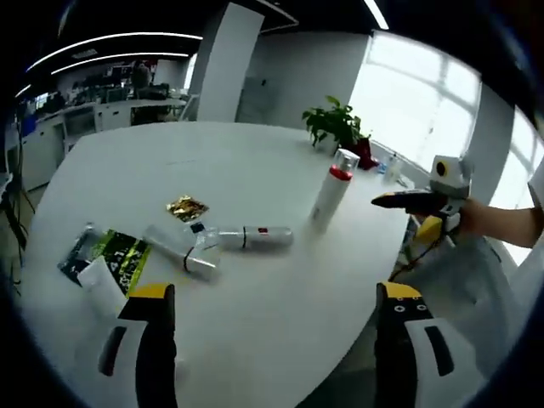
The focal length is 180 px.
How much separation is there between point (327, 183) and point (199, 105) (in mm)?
2770

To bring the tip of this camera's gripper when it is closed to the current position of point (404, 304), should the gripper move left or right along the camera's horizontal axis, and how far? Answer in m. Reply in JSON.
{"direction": "right", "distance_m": 0.068}

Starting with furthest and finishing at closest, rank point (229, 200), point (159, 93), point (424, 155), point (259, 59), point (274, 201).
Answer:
1. point (259, 59)
2. point (159, 93)
3. point (424, 155)
4. point (274, 201)
5. point (229, 200)

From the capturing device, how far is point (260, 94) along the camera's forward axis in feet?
10.095

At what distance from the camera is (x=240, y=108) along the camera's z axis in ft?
11.491

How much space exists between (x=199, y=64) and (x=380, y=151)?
307.1 centimetres

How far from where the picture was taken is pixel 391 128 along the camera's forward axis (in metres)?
1.887

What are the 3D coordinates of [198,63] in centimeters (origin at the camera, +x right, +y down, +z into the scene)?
(-126.3, -229.8, 206.6)

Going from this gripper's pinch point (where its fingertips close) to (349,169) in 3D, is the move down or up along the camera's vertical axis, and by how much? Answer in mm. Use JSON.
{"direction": "up", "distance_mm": 115}

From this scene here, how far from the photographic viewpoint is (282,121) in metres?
2.947

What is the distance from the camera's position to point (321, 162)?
2.743ft

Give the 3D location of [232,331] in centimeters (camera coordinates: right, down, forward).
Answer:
(-5.0, 14.5, 16.4)

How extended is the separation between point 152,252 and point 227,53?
3013 millimetres

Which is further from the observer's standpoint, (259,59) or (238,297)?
(259,59)

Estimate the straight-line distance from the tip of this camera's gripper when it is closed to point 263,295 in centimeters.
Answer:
11.8

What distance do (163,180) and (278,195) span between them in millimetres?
289

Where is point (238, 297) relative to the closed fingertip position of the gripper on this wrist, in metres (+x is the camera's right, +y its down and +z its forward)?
(-0.045, 0.068, 0.082)

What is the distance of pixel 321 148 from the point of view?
1.048 meters

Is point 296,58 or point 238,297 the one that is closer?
point 238,297

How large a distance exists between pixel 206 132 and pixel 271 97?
2689 millimetres

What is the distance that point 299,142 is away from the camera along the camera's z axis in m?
1.118

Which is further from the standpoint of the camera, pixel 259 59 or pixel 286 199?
pixel 259 59

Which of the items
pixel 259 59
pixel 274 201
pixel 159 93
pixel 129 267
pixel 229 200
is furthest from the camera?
pixel 259 59

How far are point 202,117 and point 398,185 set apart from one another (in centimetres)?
276.6

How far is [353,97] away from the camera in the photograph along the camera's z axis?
208.8 centimetres

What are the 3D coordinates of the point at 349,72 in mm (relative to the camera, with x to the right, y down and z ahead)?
(1071, -1907, 1938)

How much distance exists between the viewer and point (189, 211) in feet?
1.024
